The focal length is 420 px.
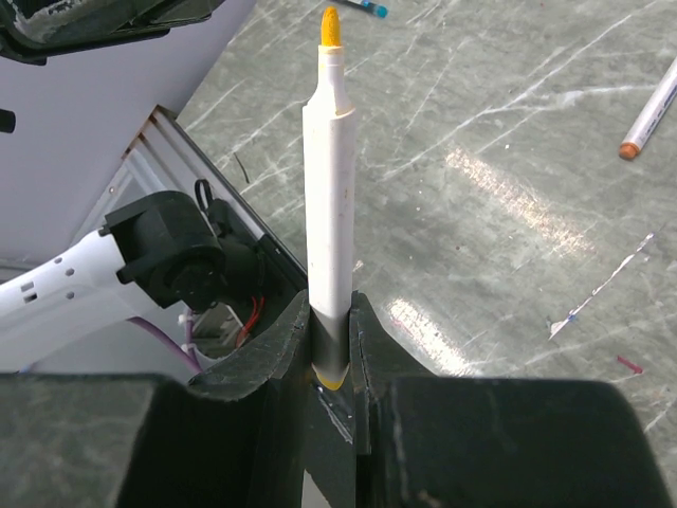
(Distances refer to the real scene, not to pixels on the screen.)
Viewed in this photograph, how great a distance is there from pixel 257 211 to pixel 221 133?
0.124 meters

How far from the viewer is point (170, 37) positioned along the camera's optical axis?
52.3 cm

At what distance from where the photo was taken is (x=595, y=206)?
0.309 meters

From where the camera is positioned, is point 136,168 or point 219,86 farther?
point 136,168

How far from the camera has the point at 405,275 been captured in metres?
0.369

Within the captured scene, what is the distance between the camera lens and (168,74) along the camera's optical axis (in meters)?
0.552

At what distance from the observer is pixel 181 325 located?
478 millimetres

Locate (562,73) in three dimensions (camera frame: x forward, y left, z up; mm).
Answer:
(336, -176, 146)

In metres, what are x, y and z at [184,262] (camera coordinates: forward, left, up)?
(0.319, 0.124, -0.008)

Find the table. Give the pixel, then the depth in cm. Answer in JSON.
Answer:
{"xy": [508, 222], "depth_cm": 33.6}

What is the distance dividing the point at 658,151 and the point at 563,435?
34.8 cm

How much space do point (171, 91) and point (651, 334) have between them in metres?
0.602

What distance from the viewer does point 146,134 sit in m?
0.575

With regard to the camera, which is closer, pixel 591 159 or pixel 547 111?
pixel 591 159

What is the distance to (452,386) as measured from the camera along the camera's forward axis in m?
0.034

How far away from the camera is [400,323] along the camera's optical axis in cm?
36.4

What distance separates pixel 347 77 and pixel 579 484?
453mm

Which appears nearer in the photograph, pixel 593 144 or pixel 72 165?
pixel 593 144
